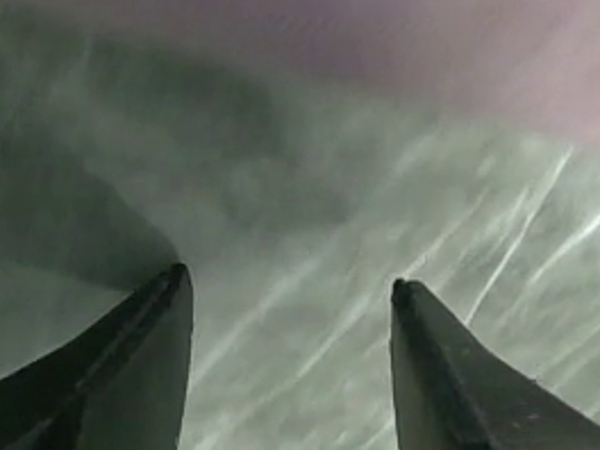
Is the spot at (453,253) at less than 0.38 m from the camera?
yep
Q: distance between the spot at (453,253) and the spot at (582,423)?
It's about 0.108 m.
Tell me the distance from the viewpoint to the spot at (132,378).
I'd say 0.105 m.
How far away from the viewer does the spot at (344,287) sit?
0.182 m from the camera.
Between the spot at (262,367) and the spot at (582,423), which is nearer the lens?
the spot at (582,423)
